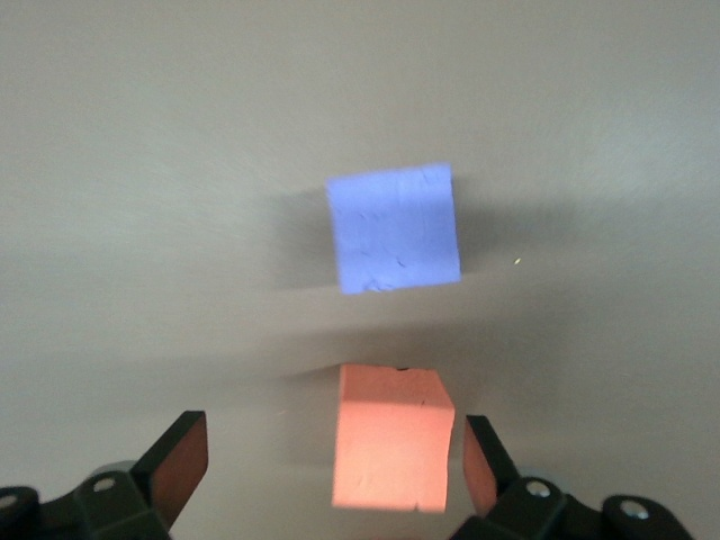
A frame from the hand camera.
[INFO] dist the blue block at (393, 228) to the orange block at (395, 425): 4.2 inches
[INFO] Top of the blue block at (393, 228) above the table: 2.3 inches
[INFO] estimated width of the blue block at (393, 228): 2.4 inches
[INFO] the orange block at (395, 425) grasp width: 2.4 inches
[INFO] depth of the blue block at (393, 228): 8.6 inches
